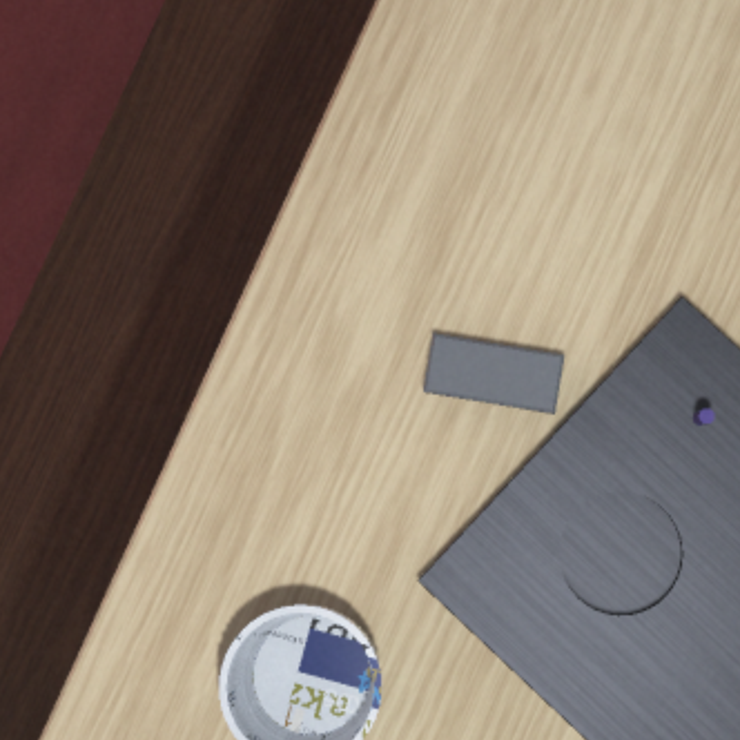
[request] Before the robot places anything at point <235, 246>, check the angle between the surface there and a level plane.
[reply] 0°
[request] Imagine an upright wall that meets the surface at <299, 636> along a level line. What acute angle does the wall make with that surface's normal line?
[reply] 0°
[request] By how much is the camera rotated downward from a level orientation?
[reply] 84°
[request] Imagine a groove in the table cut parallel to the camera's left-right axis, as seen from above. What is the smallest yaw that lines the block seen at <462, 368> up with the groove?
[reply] 10°
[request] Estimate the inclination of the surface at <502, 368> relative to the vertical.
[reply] 90°
